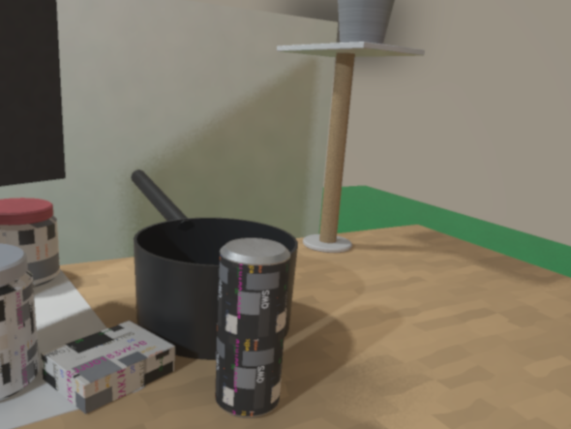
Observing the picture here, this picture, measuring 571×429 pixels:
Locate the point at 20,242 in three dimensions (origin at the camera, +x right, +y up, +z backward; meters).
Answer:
(-0.305, -0.033, -0.571)

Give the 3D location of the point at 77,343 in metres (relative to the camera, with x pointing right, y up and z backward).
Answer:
(-0.180, -0.112, -0.428)

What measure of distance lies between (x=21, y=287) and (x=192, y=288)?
5.43 inches

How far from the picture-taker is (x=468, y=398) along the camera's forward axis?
1.447 ft

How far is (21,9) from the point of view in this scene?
49.1cm

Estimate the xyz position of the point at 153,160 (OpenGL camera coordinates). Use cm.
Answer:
(-27.9, 11.4, -106.1)

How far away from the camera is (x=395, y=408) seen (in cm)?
41.9

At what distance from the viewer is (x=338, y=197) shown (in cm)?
81.8

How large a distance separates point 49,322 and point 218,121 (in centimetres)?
68.9

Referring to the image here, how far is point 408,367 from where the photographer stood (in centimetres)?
48.4

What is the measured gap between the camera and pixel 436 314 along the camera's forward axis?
610 millimetres

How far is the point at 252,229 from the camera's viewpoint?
23.68 inches

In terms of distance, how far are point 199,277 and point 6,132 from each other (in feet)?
0.822

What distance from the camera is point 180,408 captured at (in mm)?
396

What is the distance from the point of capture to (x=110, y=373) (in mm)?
389
